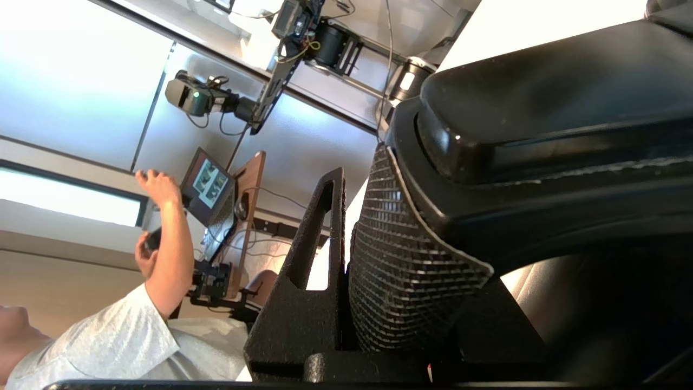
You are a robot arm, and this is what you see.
What depth does the camera see the spot at pixel <247, 157> at?
162 cm.
What's the camera's distance to the spot at pixel <375, 107>?
171 cm.
For this image, determine the depth of the spot at pixel <100, 170>.
150 cm.
i need the depth for the spot at pixel <373, 106>
170 cm.
The spot at pixel <154, 63> is how far from the camera?
133 cm.
What distance is the spot at pixel <214, 51> from the camera at?
139 cm.
